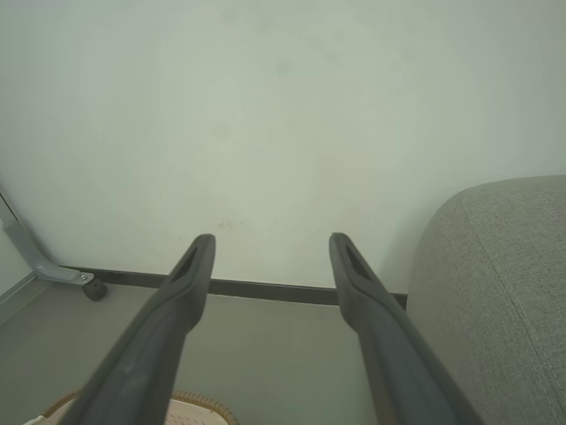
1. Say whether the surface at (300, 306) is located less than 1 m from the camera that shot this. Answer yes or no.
yes
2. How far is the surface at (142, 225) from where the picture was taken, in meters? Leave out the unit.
0.677
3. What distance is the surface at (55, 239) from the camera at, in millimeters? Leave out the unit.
799
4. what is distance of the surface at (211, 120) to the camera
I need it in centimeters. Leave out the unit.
50.5
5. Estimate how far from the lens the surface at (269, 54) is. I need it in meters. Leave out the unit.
0.430
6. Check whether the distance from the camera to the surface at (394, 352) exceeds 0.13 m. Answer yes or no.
no
